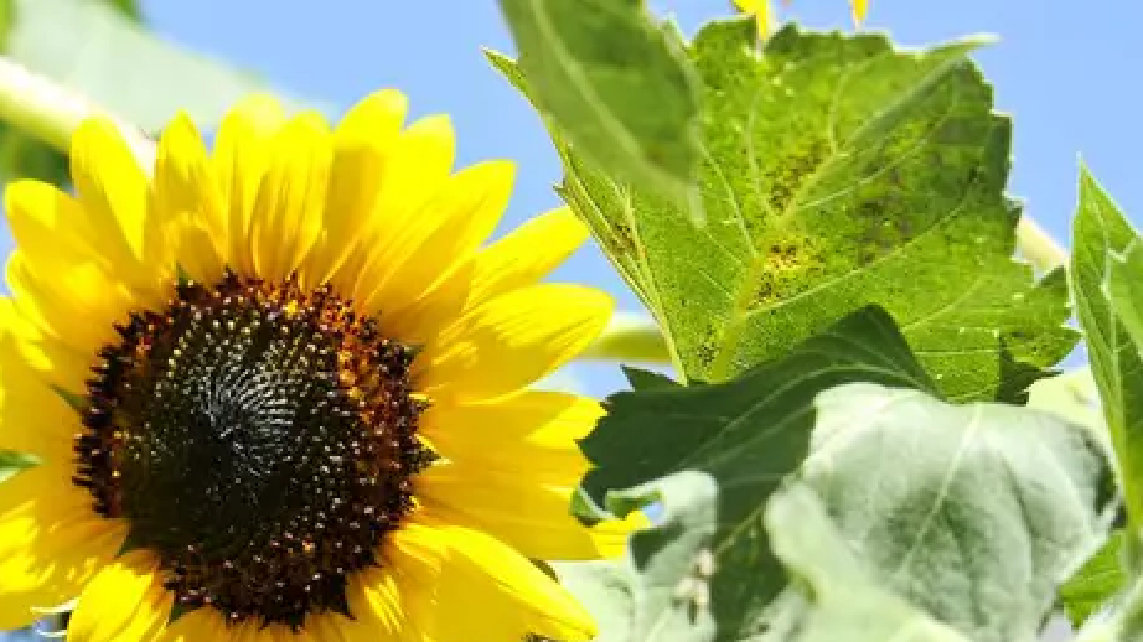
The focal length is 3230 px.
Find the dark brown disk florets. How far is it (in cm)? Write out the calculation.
Location: (254, 444)
Edges: (135, 313), (363, 566)
Size in the image = √((363 - 135)² + (566 - 313)²) = 341 px
Physical size ≈ 6.3 cm
Distance = focal length × physical size / size in the image = 3230 × 6.3 / 341 = 59.7 cm
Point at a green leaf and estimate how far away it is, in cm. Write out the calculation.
Location: (836, 214)
Edges: (494, 60), (1059, 273)
Size in the image = √((1059 - 494)² + (273 - 60)²) = 604 px
Physical size ≈ 9.0 cm
Distance = focal length × physical size / size in the image = 3230 × 9.0 / 604 = 48.1 cm
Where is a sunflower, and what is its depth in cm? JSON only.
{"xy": [273, 449], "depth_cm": 60.0}
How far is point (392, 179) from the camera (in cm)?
55.2
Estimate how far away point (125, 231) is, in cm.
56.1
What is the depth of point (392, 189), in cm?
55.3
